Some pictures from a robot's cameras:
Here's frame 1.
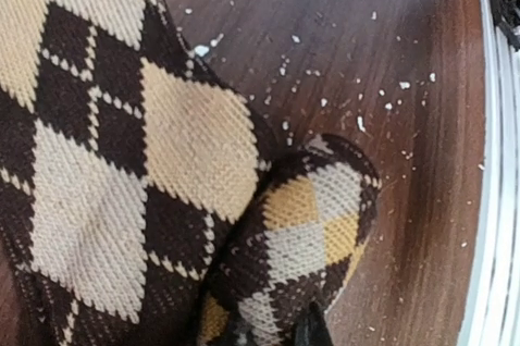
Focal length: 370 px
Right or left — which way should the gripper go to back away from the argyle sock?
right
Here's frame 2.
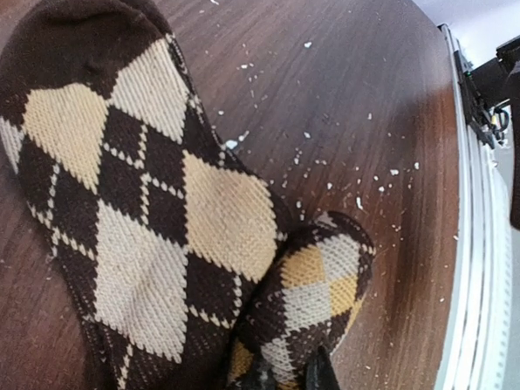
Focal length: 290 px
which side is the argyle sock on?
left
